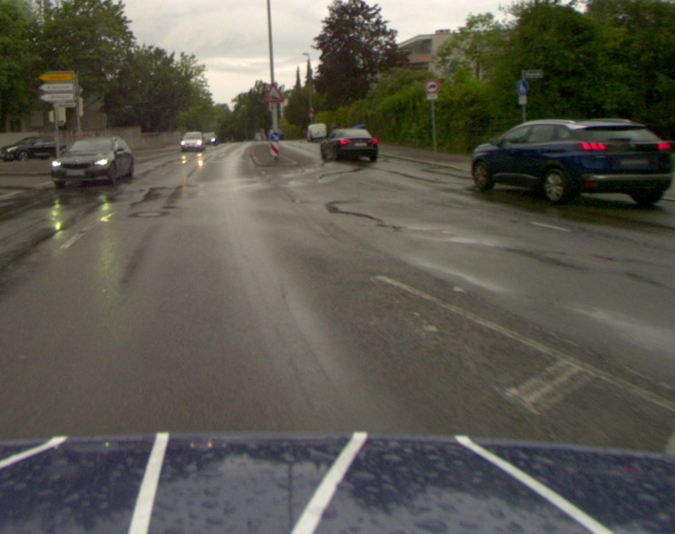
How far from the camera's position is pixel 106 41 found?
1534 inches

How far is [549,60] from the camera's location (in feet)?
79.2

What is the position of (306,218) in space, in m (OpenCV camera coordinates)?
(-0.66, -0.89, 11.27)

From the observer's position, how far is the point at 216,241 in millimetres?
8858

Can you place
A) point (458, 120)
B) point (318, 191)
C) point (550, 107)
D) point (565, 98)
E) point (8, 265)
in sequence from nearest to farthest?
1. point (8, 265)
2. point (318, 191)
3. point (550, 107)
4. point (565, 98)
5. point (458, 120)

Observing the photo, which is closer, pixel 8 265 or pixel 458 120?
pixel 8 265

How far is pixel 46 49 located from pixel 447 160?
28946 millimetres

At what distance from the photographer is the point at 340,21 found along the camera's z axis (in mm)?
60904

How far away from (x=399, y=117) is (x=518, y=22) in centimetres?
1276

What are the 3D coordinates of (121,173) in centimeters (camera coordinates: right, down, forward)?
(-695, -282, 1780)

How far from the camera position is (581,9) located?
2417cm

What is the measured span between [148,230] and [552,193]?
25.5 feet

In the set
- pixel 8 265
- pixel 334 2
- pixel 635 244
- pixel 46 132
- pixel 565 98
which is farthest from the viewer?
pixel 334 2

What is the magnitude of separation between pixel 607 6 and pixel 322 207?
2158 centimetres

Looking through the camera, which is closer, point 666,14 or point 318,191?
point 318,191

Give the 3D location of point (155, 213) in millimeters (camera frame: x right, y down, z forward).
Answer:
(-3743, -986, 11669)

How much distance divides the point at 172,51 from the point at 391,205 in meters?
66.3

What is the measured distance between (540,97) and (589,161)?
45.6 feet

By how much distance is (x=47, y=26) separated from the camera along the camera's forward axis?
37883mm

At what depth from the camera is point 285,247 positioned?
8579 millimetres

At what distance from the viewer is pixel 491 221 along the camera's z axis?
11.3 m

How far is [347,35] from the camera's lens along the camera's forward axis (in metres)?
60.0

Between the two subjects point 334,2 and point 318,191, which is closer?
point 318,191
